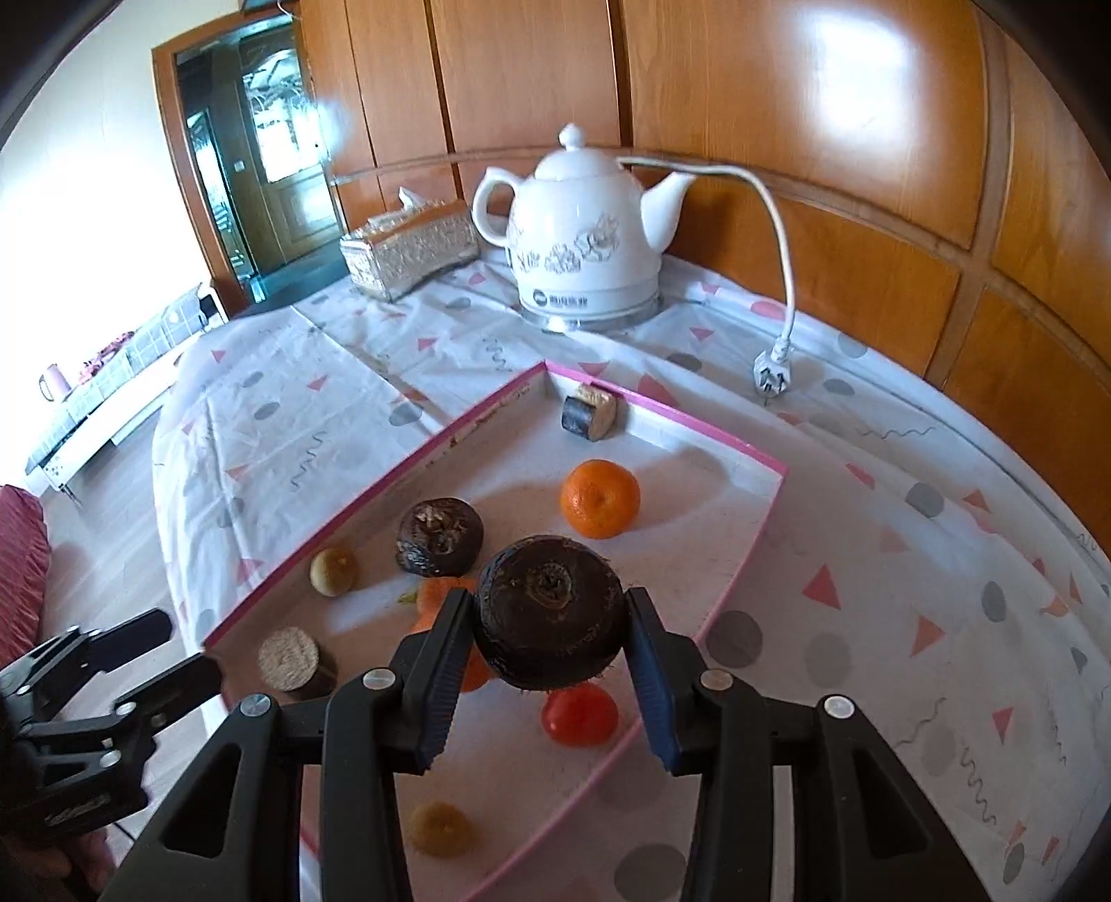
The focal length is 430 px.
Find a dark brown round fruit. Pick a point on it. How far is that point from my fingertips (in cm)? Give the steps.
Where the fingertips would meet: pixel (549, 601), depth ≈ 12.9 cm
Dark brown round fruit: pixel (550, 619), depth ≈ 10.2 cm
Ahead = object depth - fingertip depth = 10.2 - 12.9 = -2.7 cm
Right of the fingertips ≈ 0.0 cm
Down from the fingertips ≈ -0.3 cm
Distance = sqrt(ahead^2 + right^2 + down^2) = sqrt((-2.7)^2 + 0.0^2 + (-0.3)^2) = 2.7 cm
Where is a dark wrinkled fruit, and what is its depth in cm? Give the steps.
Pixel: (439, 536)
Opposite edges: (396, 538), (483, 538)
Apparent size = 483 - 396 = 87 px
Real size ≈ 4.6 cm
Depth = focal length * real size / apparent size = 430 * 4.6 / 87 = 22.7 cm
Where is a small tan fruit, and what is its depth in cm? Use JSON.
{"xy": [334, 571], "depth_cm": 20.5}
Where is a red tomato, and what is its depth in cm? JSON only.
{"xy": [578, 715], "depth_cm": 14.8}
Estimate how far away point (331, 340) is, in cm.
45.0
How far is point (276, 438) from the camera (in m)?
0.333
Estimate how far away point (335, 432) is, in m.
0.327
